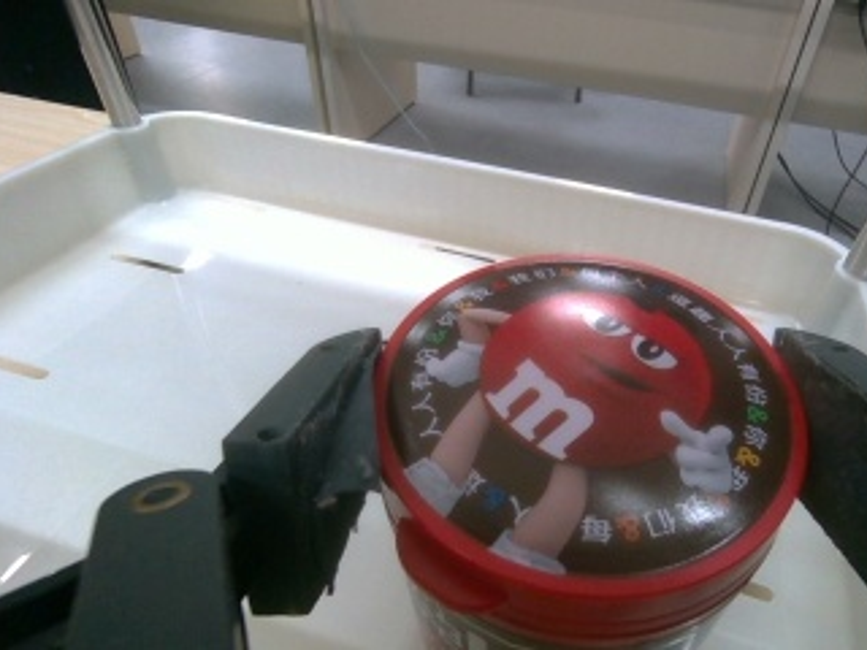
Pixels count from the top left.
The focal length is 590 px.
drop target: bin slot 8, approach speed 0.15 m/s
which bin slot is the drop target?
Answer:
The drop target is bin slot 8.
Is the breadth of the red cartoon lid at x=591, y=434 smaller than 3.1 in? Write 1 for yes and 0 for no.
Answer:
1
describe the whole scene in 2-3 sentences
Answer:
A white plastic tray with raised sides and a few slots fills most of the view, and a red-rimmed round tub with an M&M's character on top is between black gripper fingers. Behind the tray there are pale furniture panels, a grey floor and some dark cables on the right.
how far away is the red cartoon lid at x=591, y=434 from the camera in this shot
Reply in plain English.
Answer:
The distance between the lens and the red cartoon lid at x=591, y=434 is 3.0 in.
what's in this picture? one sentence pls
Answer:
A round container with a cartoon candy character on its lid sits between two dark gripper fingers, above or in a white tray.
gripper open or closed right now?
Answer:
Open around the tub
